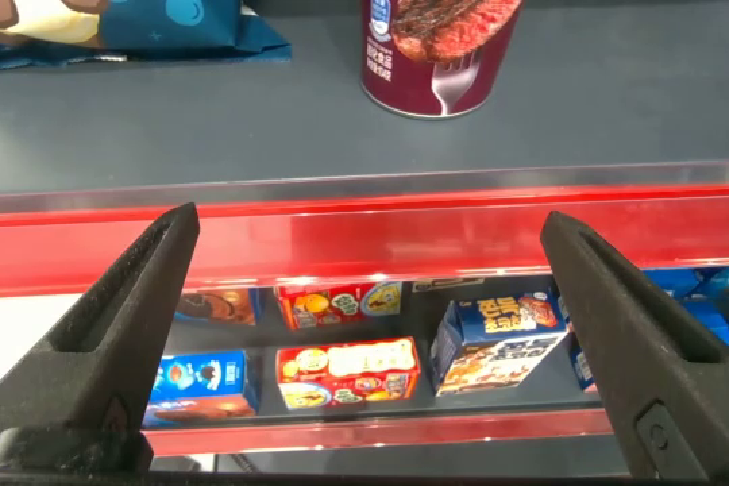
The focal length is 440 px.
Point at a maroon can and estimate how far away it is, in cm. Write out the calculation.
Position in the image: (435, 39)
Edge pixels: (365, 59), (501, 59)
Span in the image = 501 - 365 = 136 px
Real span ≈ 6.0 cm
Depth = focal length × real span / span in the image = 440 × 6.0 / 136 = 19.4 cm
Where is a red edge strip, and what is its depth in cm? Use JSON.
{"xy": [489, 427], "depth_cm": 50.2}
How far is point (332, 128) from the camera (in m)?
0.209
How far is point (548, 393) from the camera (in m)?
0.506
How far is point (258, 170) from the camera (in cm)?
19.6
